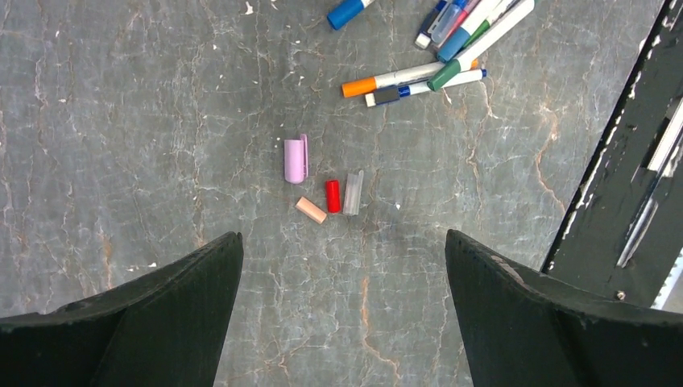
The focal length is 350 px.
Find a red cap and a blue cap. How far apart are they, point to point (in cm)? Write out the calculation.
Red cap: pixel (330, 185), depth: about 33.0 cm
Blue cap: pixel (458, 38), depth: about 29.7 cm
Difference across the image: about 16.7 cm
Depth difference = 33.0 - 29.7 = 3.3 cm
Straight-line distance = sqrt(difference across the image^2 + depth difference^2) = sqrt(16.7^2 + 3.3^2) = 17.0 cm
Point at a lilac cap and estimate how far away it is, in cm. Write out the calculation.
Position in the image: (295, 145)
Edge pixels: (296, 139), (296, 183)
Size in pixels = 183 - 139 = 44 px
Real size: about 3.9 cm
Distance from the camera = focal length * real size / size in pixels = 350 * 3.9 / 44 = 31.0 cm
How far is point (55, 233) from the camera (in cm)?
35.0
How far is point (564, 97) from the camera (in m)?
0.322
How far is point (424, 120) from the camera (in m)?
0.327
